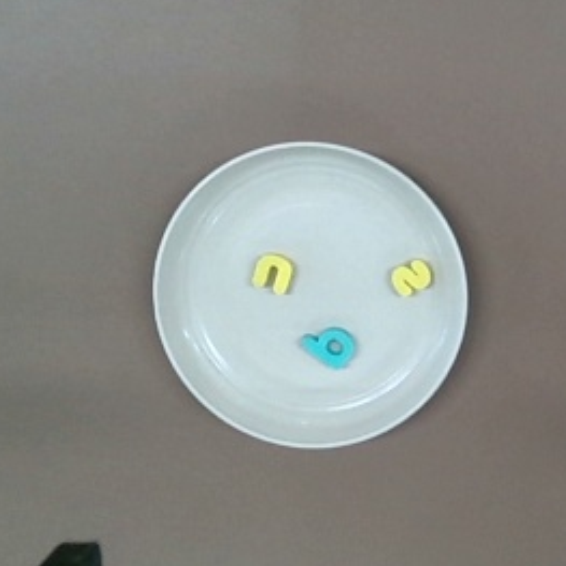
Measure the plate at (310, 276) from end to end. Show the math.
Real size ≈ 19.9 cm
Opposite edges: (153, 294), (465, 294)
Size in pixels = 465 - 153 = 312 px
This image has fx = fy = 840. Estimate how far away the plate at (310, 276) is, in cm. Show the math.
Depth = focal length * real size / size in pixels = 840 * 19.9 / 312 = 53.6 cm
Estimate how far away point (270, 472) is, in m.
0.577
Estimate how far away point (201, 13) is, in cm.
52.1
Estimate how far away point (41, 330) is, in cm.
56.3
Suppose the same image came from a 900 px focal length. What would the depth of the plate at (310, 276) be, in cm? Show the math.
Depth = focal length * real size / size in pixels = 900 * 19.9 / 312 = 57.4 cm
